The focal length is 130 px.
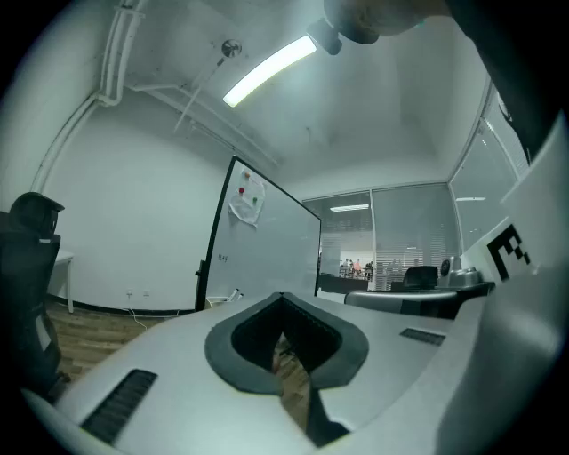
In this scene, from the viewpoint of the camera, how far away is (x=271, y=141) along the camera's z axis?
2.60 m

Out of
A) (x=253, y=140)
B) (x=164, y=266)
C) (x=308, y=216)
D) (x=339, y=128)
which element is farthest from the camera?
(x=253, y=140)

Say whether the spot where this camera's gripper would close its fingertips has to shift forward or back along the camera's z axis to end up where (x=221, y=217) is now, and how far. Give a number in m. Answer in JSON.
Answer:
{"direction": "forward", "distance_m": 0.454}

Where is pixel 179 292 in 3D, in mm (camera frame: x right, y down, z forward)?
(-1531, 995, 1615)

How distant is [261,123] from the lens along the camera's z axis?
2175 mm

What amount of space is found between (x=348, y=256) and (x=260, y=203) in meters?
1.69

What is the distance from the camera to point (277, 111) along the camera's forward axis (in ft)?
6.25

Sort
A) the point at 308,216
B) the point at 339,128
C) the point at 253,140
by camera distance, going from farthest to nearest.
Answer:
1. the point at 253,140
2. the point at 339,128
3. the point at 308,216

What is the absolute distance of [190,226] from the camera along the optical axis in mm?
1877

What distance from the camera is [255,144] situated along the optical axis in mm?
2437

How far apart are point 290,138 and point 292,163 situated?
67.7cm

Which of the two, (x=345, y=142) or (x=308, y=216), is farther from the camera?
(x=345, y=142)

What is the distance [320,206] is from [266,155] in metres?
1.64

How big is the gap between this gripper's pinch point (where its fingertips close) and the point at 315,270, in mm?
1273

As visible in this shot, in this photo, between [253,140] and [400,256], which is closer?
[400,256]

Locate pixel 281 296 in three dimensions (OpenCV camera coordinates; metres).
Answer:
(0.001, 0.054, 0.098)

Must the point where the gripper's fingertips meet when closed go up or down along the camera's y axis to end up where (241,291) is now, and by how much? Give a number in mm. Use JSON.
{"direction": "down", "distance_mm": 267}

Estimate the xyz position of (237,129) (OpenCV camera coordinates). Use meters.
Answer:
(-0.810, -1.852, 2.137)

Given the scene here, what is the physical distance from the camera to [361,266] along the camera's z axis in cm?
171.9

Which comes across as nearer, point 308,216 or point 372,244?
point 308,216

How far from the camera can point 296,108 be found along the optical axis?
1.82 metres

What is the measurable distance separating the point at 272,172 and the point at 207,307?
3393 mm

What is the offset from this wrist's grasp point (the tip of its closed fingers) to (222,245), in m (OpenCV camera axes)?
(-0.263, 0.029, 0.449)

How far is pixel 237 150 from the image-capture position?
2608 millimetres

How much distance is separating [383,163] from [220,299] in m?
2.79

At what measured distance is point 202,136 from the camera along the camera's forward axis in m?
2.03

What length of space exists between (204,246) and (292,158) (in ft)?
8.98
